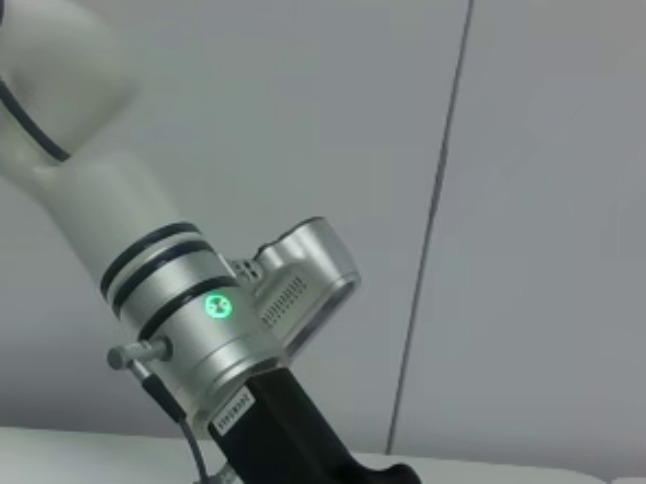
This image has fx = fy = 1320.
<question>Ranking the surface at (241, 53) and the surface at (296, 268) by distance from the camera, which comes out farther?</question>
<answer>the surface at (241, 53)</answer>
<question>What's the camera's distance to the surface at (224, 342)? Round it. Don't use digits.</question>
<answer>fifty-nine centimetres</answer>
<question>Camera-to-surface at (125, 434) range? Round it. Don't use digits.</question>
<answer>ninety-six centimetres</answer>
<question>Estimate depth: the surface at (541, 463). Round it. Don't use digits.</question>
<answer>one hundred four centimetres</answer>
<question>Distance of the surface at (97, 329) from the lens? Round it. Don't use digits.</question>
<answer>ninety-five centimetres</answer>
<question>What's the camera's distance to the surface at (373, 465)? Round it. Don't use digits.</question>
<answer>ninety-seven centimetres</answer>
